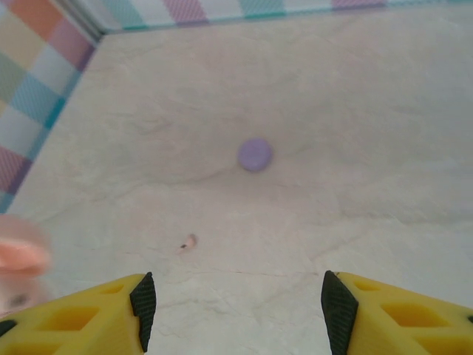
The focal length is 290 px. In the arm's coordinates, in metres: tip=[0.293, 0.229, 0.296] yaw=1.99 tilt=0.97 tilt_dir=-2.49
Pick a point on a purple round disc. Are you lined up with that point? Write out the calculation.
Purple round disc: at (255, 154)
Going straight down, the gripper lands at: (318, 314)
Offset right in the image ~ -0.058 m
Offset up in the image ~ 0.211 m
Image right, in the arm's axes = (cos(yaw), sin(yaw)) = (cos(1.99), sin(1.99)) = (-0.407, 0.913)
Image up, in the arm's axes = (-sin(yaw), cos(yaw)) = (-0.913, -0.407)
Move = offset right * image right + offset up * image up = -0.058 * (-0.407, 0.913) + 0.211 * (-0.913, -0.407) = (-0.169, -0.139) m
Goal = tip + move = (0.293, 0.229) + (-0.169, -0.139) = (0.124, 0.090) m
Distance to move = sqrt((-0.169)**2 + (-0.139)**2) = 0.219 m
Lined up (within 0.02 m)? 0.219 >= 0.02, so no
